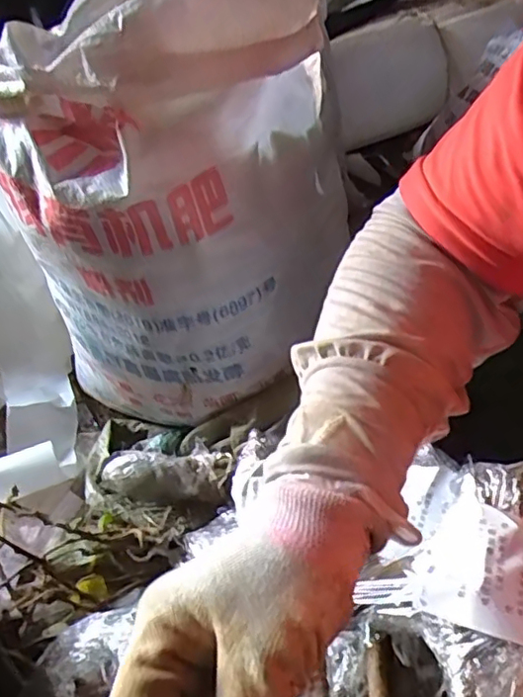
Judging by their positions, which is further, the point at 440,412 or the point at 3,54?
the point at 3,54

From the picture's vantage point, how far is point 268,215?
0.459 metres

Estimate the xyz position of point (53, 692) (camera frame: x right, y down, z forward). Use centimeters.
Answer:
(-13.3, 22.0, 38.4)

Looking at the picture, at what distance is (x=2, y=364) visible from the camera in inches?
29.79

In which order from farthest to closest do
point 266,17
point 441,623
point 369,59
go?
point 369,59, point 266,17, point 441,623

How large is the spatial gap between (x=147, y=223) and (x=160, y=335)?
0.362 feet

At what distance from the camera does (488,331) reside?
34.3 cm

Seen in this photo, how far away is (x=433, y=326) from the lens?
1.012 ft

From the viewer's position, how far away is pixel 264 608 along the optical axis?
20.8 cm

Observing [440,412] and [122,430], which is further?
[122,430]

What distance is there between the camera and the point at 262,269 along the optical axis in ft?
1.569

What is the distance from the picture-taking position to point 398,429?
0.281m

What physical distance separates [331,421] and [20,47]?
1.295 ft

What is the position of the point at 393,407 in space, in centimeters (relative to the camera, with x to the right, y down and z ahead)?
(6.3, 2.8, 28.2)

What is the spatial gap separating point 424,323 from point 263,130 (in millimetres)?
211

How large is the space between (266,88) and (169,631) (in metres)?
0.355

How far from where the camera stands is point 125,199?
400 millimetres

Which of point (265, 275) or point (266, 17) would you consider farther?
point (265, 275)

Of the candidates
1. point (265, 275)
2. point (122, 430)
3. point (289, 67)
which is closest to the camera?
point (289, 67)

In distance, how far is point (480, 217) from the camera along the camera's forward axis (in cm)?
29.3

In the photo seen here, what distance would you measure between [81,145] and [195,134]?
8.4cm

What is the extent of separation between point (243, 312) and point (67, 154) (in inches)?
7.08

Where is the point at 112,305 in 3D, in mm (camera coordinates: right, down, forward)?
(-122, -35, 488)
